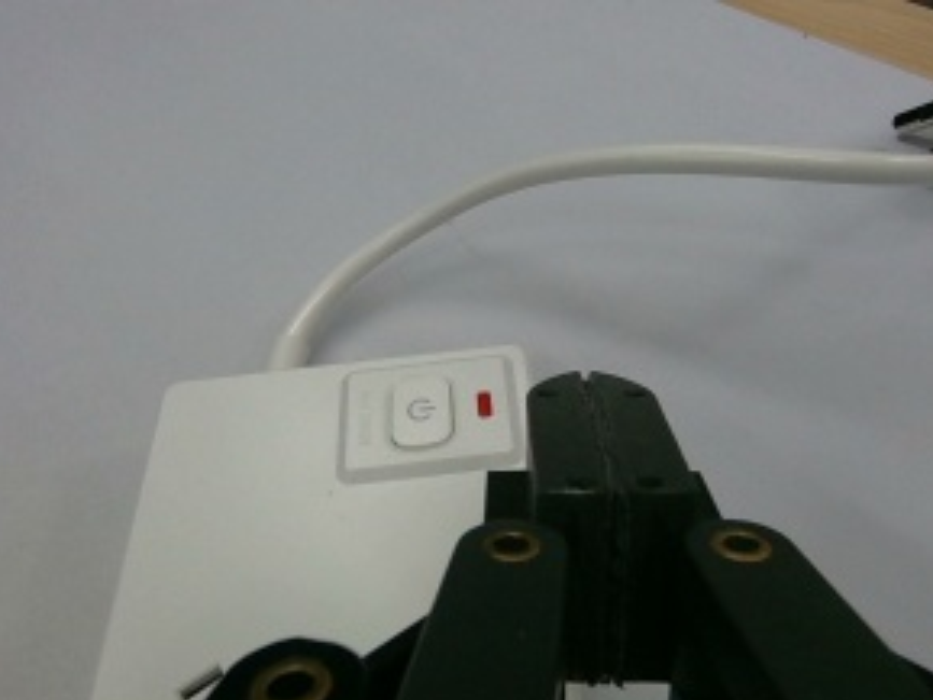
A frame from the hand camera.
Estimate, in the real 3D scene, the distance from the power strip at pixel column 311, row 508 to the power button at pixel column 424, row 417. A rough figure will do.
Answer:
3 centimetres
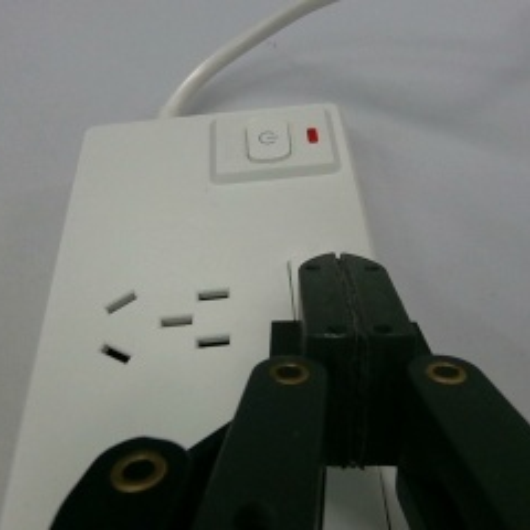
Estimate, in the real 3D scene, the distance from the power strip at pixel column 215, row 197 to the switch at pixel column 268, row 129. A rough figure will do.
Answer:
3 centimetres
